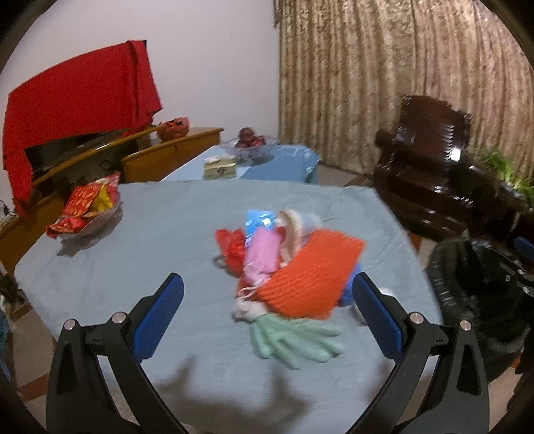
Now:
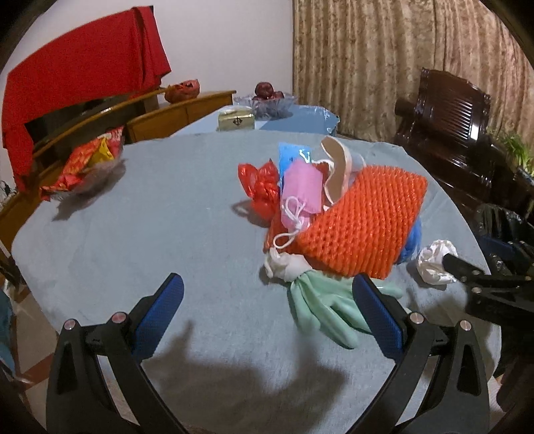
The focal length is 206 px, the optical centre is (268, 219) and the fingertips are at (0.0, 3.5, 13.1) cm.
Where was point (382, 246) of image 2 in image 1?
[321, 297]
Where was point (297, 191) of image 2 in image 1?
[257, 256]
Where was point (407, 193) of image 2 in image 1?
[344, 255]
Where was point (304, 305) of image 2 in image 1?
[260, 338]
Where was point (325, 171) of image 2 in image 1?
[283, 234]
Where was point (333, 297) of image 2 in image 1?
[281, 334]
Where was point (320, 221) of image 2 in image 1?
[273, 279]
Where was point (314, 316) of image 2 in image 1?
[267, 346]
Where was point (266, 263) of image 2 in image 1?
[234, 308]
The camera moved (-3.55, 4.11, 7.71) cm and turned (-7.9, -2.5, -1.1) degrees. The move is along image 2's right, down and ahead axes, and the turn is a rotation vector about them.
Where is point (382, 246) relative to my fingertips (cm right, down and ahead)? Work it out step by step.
Same point in image 1: (321, 297)
Lens distortion: too large to triangulate
Depth ≈ 17.8 cm
Right of the camera ≈ 11.2 cm
Down from the camera ≈ 2.7 cm
Offset = (right, down, depth) − fingertips = (11.2, 2.7, 17.8) − (0.0, 3.5, 13.1) = (11.2, -0.8, 4.7) cm
If I closed now, would that point be between the fingertips? no
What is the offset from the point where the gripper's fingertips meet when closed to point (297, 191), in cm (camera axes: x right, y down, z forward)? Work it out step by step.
Same point in image 1: (257, 256)
Lens distortion: small
Corrected for the turn = (257, 256) rotated by (7.9, 2.5, 1.1) degrees = (266, 227)
Parallax in y = 227 − 191 = 36 px
Pixels from centre = 227 − 219 = 8 px
Depth = (focal length × move down − pixels from centre × move ahead) / parallax = (206 × 4.11 − 8 × 7.71) / 36 = (846.66 − 61.68) / 36 = 784.98 / 36 = 21.8 cm
Right of the camera = (x − centre x) × depth / focal length = (297 − 268) × 21.8 / 206 = 3.1 cm
Down from the camera = (y − centre y) × depth / focal length = (191 − 219) × 21.8 / 206 = -3.0 cm
Offset = (right, down, depth) − fingertips = (3.1, -3.0, 21.8) − (0.0, 3.5, 13.1) = (3.1, -6.5, 8.7) cm
If I closed now, would that point be between the fingertips? no
